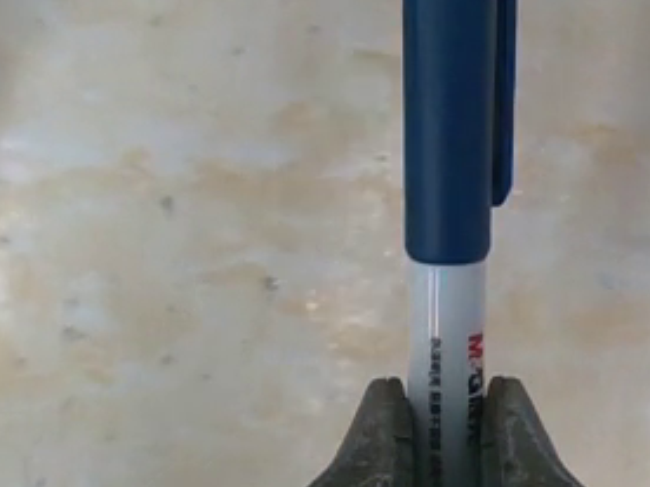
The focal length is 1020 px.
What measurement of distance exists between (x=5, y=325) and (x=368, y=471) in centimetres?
17.9

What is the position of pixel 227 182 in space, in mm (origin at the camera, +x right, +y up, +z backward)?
(-21, 14, -236)

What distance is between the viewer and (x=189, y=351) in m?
0.25

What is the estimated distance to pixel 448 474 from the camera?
10.2 centimetres

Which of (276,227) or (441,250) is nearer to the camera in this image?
(441,250)

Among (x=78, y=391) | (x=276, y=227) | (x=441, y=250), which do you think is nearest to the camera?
(x=441, y=250)

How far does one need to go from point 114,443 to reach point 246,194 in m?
0.07

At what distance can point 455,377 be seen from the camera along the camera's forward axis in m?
0.13

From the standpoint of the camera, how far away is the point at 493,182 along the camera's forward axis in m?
0.13

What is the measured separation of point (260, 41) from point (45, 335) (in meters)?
0.09

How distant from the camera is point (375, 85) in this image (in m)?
0.22

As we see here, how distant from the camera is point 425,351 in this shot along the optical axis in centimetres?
12.8

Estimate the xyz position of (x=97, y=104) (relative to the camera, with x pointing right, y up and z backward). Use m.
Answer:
(-0.050, 0.031, -0.241)

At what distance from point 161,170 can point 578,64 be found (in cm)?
9.7

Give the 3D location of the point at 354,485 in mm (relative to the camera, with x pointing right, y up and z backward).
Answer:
(3, -23, -96)

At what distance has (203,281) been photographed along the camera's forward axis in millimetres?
242

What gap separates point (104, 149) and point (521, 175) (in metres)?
0.10

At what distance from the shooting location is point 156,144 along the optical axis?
0.24 m

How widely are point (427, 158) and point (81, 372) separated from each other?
0.514 ft

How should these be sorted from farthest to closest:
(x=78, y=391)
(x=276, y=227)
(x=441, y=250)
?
(x=78, y=391)
(x=276, y=227)
(x=441, y=250)

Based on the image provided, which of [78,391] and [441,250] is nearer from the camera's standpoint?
[441,250]

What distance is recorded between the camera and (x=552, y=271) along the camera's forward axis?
0.714 feet
